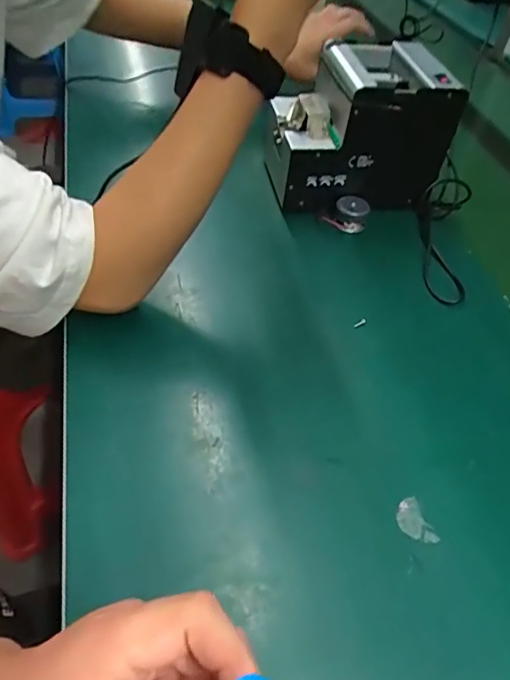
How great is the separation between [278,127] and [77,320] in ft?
1.027

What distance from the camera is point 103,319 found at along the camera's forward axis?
0.470 m

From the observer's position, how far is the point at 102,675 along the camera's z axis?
0.678 feet

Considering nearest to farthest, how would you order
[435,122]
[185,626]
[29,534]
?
[185,626] < [435,122] < [29,534]

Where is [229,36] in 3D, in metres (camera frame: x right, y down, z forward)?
(-0.018, -0.218, 0.369)

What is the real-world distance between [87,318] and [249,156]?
0.247 metres

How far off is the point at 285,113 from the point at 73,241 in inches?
12.38

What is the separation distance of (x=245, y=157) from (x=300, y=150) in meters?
0.059

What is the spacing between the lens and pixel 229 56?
1.239ft

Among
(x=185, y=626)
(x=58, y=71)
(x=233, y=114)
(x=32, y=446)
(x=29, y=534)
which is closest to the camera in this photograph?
(x=185, y=626)

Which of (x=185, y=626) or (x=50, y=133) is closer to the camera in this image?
(x=185, y=626)

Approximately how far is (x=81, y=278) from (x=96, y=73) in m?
0.466

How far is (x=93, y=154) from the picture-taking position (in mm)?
981

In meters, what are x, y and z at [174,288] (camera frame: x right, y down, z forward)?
(-0.075, -0.048, 0.482)

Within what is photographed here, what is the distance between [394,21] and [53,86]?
3.877 ft

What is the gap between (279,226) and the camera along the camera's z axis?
591 millimetres

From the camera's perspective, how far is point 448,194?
2.061 feet

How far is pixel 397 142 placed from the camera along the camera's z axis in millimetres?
548

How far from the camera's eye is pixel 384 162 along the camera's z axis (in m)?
0.564

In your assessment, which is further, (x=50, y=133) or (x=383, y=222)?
(x=50, y=133)

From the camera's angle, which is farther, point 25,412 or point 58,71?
point 58,71

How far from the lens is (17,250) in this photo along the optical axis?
0.382 meters

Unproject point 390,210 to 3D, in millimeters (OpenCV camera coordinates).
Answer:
(160, -152, 605)
